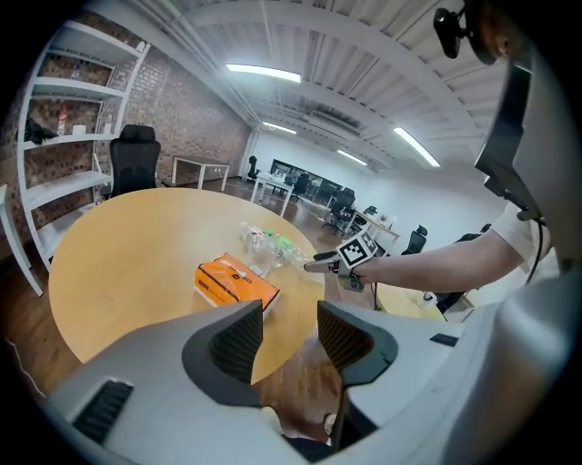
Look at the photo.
Operator: Guess how far point (386, 155) is from the lens. Give it in metres. Round it.
Robot: Around 3.8 m
Operator: point (270, 199) vs point (195, 134), which is further away
Robot: Point (270, 199)
Operator: How far off is point (372, 196) from whoever took this picture in metres? Round it.
Robot: Around 4.9 m
Operator: Is the camera more than 2 m away from point (231, 165)? Answer yes or no.
Robot: Yes
